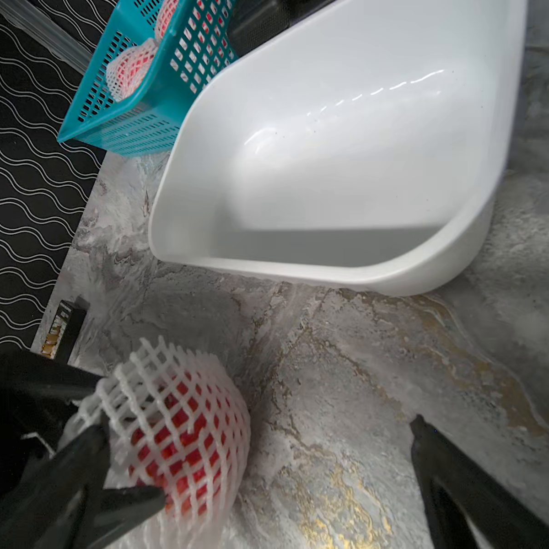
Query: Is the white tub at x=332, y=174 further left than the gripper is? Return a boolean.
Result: false
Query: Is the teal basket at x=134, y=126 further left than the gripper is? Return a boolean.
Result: true
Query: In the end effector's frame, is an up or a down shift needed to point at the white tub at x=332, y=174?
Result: For pointing at the white tub at x=332, y=174, the required vertical shift in the gripper's frame is up.
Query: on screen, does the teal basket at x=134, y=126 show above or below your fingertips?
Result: In the photo, the teal basket at x=134, y=126 is above the fingertips.
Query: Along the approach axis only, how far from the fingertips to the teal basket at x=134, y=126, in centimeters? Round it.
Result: Along the tool axis, the teal basket at x=134, y=126 sits beyond the tool tip by 32 cm.
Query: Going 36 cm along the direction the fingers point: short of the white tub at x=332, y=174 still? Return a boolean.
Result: false
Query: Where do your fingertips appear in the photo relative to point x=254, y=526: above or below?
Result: The fingertips appear above point x=254, y=526 in the photo.
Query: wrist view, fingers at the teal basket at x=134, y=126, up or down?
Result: In the wrist camera frame, the gripper points at the teal basket at x=134, y=126 by going up.
